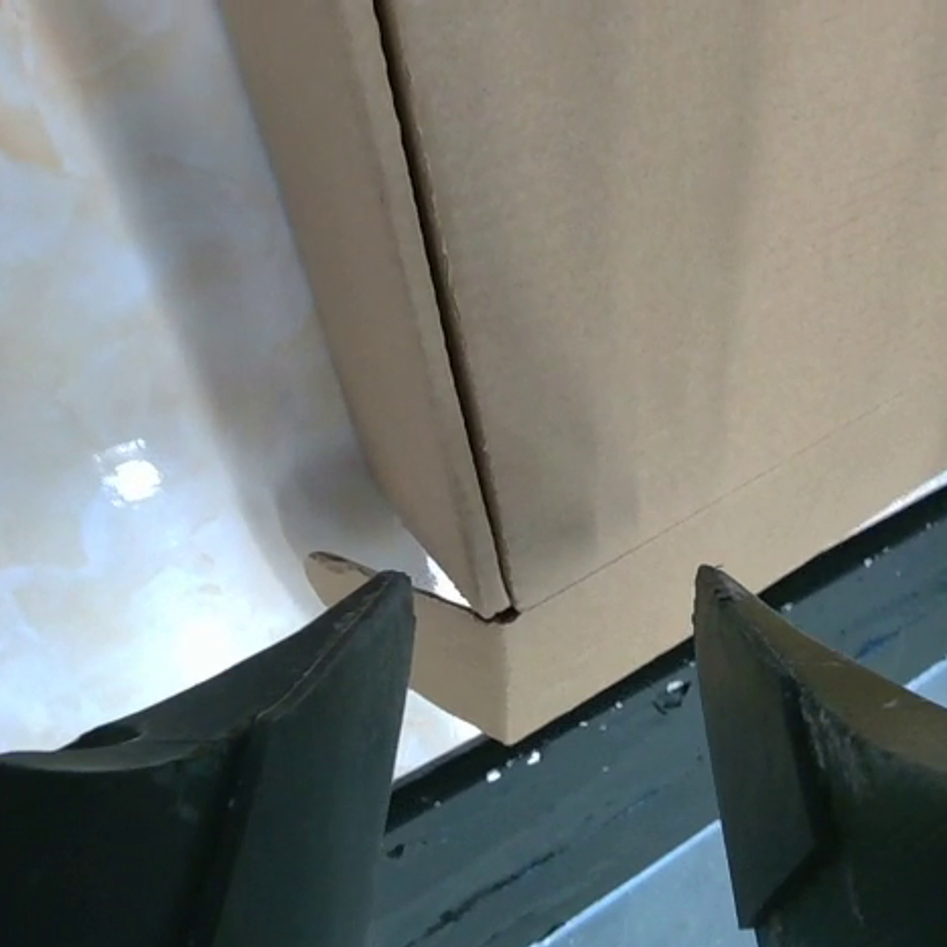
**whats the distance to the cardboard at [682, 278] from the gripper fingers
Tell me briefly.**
roughly 6.1 centimetres

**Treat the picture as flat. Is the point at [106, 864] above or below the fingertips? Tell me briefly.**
In the picture, the point at [106, 864] is below the fingertips.

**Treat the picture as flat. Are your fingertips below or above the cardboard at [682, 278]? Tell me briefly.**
In the picture, the fingertips are below the cardboard at [682, 278].

